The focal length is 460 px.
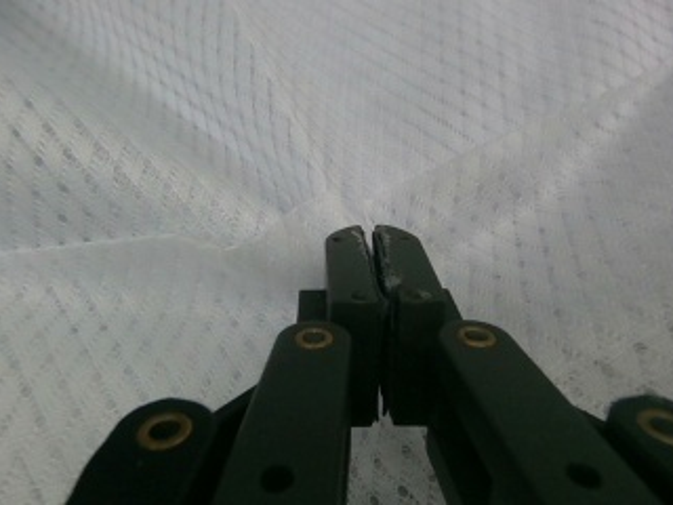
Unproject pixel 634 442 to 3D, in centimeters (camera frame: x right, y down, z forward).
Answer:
(3.5, 2.2, 5.2)

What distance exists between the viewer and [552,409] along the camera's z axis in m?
0.06

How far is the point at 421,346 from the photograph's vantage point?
0.08 metres

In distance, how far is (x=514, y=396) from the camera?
0.06m

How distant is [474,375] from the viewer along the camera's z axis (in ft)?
0.21

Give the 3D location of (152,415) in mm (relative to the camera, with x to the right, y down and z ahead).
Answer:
(-24, 22, 61)

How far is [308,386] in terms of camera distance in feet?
0.20

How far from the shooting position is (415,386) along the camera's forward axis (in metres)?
0.08

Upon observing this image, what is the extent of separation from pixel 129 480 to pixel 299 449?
1.9 centimetres

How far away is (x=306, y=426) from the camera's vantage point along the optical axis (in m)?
0.06

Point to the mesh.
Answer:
(245, 238)

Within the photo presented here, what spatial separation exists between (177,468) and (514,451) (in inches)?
1.52

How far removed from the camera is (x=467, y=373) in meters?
0.06

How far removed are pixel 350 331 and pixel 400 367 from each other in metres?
0.01
